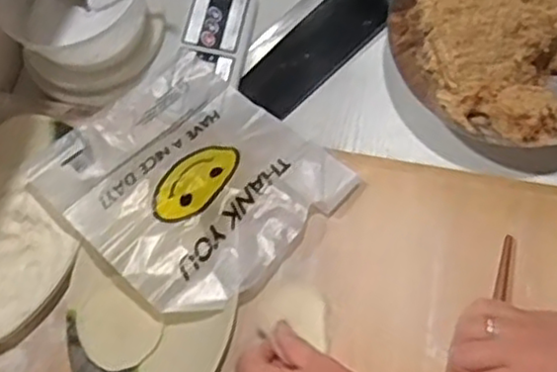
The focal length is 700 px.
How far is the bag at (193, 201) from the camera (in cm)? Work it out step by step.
Edge pixels: (100, 110), (270, 279)
Real span ~ 21.1 cm
Span in pixels = sqrt((270 - 100)**2 + (279 - 110)**2) = 240 px
Distance from the camera = focal length * real span / span in pixels = 700 * 21.1 / 240 = 61.5 cm
